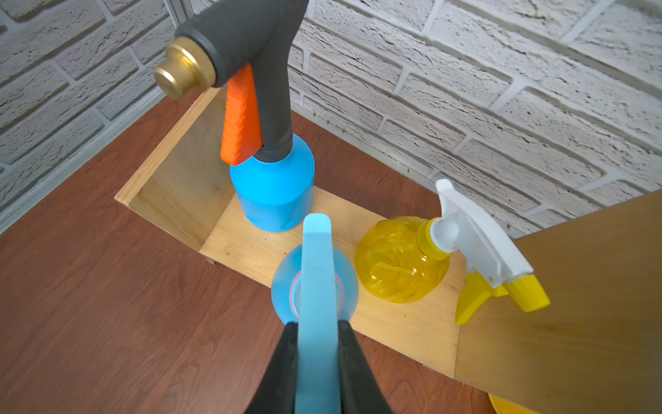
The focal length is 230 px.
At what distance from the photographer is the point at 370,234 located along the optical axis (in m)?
0.259

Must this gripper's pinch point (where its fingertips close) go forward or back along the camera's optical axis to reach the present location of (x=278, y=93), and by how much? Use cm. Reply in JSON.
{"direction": "forward", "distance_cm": 6.8}

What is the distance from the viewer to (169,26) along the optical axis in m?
0.513

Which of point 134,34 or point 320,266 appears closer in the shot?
point 320,266

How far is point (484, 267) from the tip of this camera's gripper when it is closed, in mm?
115

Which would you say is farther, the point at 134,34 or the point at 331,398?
the point at 134,34

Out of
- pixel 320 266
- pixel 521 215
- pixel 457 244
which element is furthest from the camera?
pixel 521 215

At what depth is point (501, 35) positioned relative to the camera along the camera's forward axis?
10.68 inches

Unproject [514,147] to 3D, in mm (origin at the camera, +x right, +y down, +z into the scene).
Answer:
(301, -80, 356)

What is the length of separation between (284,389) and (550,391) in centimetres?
23.0

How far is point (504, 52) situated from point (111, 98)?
0.679 metres

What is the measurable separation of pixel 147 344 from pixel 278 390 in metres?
0.372

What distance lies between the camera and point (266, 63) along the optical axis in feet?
0.464

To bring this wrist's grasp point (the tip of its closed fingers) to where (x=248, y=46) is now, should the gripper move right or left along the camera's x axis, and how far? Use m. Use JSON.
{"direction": "left", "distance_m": 0.037}

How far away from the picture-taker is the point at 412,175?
0.507 m

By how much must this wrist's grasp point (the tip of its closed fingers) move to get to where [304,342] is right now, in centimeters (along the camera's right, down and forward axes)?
(-0.6, -0.8, -1.9)

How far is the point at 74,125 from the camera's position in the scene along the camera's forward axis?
440 millimetres

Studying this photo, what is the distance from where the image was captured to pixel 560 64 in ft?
0.868

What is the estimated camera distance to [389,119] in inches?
17.22

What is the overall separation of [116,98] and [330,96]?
444 millimetres

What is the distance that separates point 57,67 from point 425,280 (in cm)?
62.1

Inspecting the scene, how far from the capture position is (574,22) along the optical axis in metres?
0.236

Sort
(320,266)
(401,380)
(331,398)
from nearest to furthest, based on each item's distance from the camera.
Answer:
(331,398)
(320,266)
(401,380)

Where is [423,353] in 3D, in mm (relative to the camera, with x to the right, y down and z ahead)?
(128, 171, 285)

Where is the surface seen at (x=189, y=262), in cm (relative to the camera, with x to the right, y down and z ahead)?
(-20.6, 8.7, 36.9)

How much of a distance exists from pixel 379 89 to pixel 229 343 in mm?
443

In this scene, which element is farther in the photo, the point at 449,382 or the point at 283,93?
the point at 449,382
